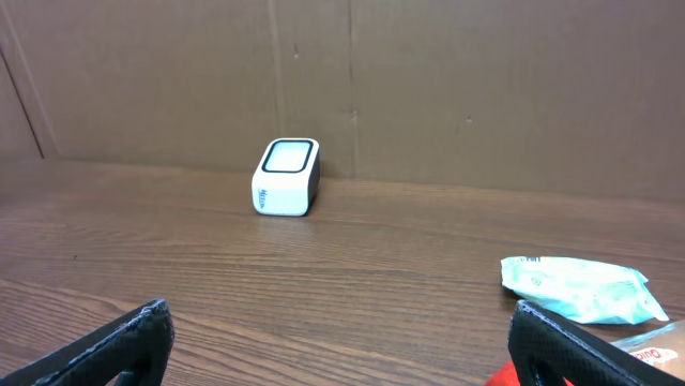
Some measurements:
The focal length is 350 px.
<question>my fingertips and the white barcode scanner located at (286, 176): how far apart in m? Roughly is fine. Return JSON.</question>
<answer>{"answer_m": 0.44}</answer>
<question>Can you tell how far the teal packet located at (593, 291) is from the camera in m? Roughly is fine. Return JSON.</question>
<answer>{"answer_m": 0.32}</answer>
<question>how much left or right till im lined up with the teal packet located at (593, 291)
(Unit: m) Roughly is fine. Return JSON. Use signs: + is right.</question>
<answer>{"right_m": 0.24}</answer>
